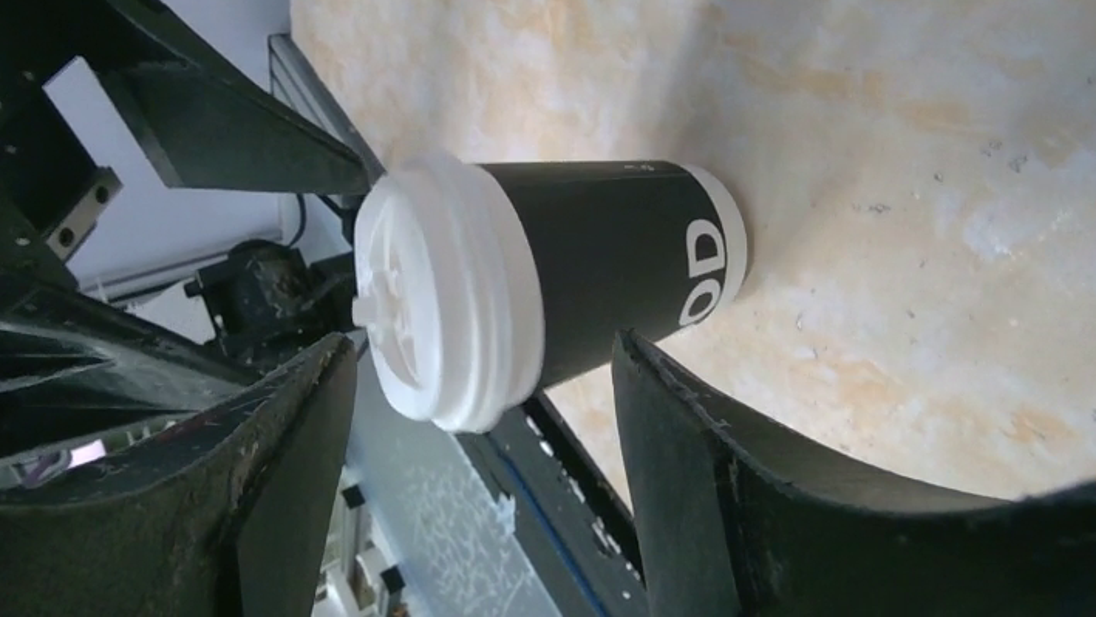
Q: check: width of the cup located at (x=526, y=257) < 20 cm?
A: Yes
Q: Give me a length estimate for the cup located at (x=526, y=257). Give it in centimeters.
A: 12.9 cm
